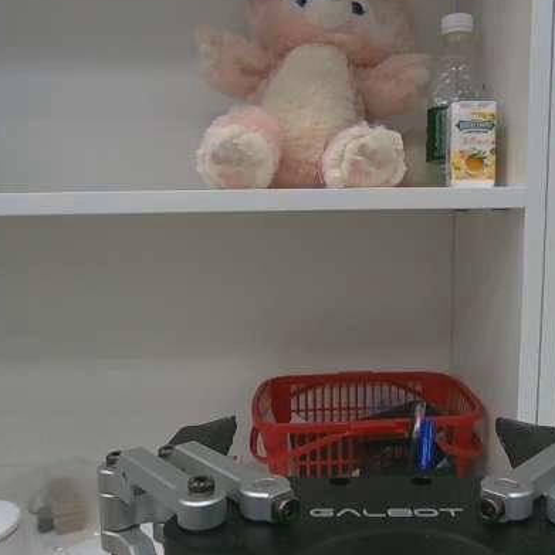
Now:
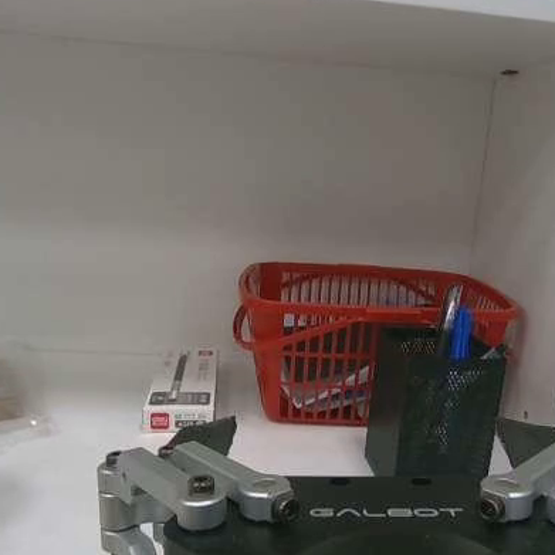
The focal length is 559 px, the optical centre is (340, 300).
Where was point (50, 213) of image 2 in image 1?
[100, 351]
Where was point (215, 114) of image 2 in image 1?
[226, 262]
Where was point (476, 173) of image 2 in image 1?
[446, 288]
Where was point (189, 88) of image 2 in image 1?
[205, 244]
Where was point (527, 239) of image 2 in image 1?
[484, 351]
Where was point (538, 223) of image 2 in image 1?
[489, 340]
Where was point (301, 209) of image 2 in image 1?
[302, 330]
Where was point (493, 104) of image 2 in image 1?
[454, 231]
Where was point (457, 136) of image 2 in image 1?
[427, 260]
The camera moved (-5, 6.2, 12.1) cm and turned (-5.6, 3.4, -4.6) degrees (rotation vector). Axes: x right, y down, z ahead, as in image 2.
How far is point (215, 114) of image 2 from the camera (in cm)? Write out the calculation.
Same point in image 1: (226, 262)
Lens distortion: small
With the camera's turn undone = (226, 262) rotated by (5.6, -3.4, 4.6) degrees = (195, 195)
Shift in y = 195 − 114 = 81 px
Pixels from centre = 195 − 300 = -105 px
Depth = (focal length × move down − pixels from centre × move ahead) / shift = (559 × 6.2 − (-105) × 12.1) / 81 = (3465.8 − (-1270.5)) / 81 = 4736.3 / 81 = 58.5 cm
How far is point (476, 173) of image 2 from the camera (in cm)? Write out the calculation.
Same point in image 1: (446, 288)
Lens distortion: small
With the camera's turn undone = (446, 288) rotated by (5.6, -3.4, 4.6) degrees = (415, 241)
Shift in y = 241 − 173 = 68 px
Pixels from centre = 241 − 300 = -59 px
Depth = (focal length × move down − pixels from centre × move ahead) / shift = (559 × 6.2 − (-59) × 12.1) / 68 = (3465.8 − (-713.9)) / 68 = 4179.7 / 68 = 61.5 cm
